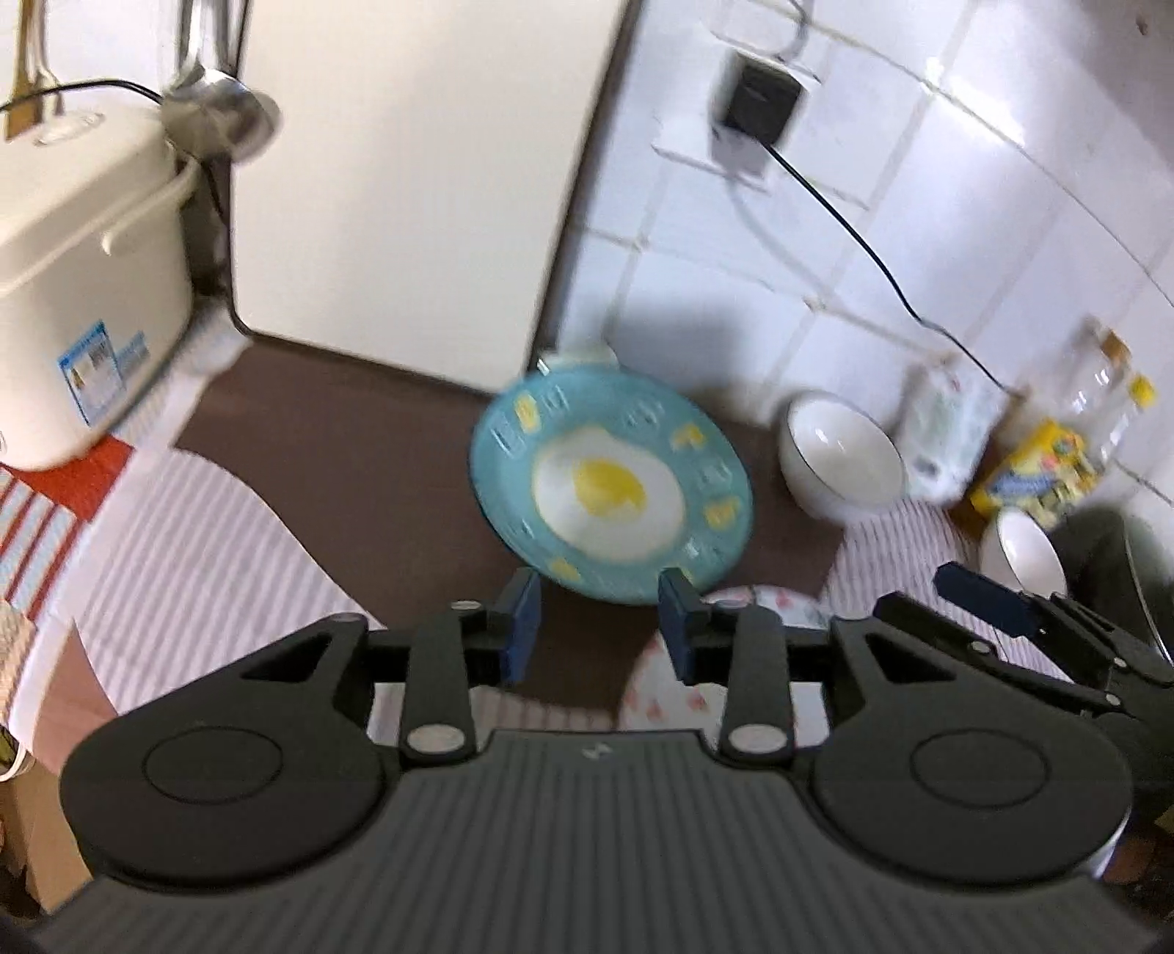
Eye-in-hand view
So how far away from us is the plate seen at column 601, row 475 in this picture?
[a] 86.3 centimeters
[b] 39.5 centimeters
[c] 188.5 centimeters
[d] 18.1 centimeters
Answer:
[b]
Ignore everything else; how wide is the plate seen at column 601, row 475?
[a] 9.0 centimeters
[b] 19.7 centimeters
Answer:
[b]
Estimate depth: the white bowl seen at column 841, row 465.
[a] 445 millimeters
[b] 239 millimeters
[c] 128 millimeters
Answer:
[a]
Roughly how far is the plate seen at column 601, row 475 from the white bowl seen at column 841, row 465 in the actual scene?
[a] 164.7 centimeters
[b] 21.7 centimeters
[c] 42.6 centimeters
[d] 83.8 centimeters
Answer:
[b]
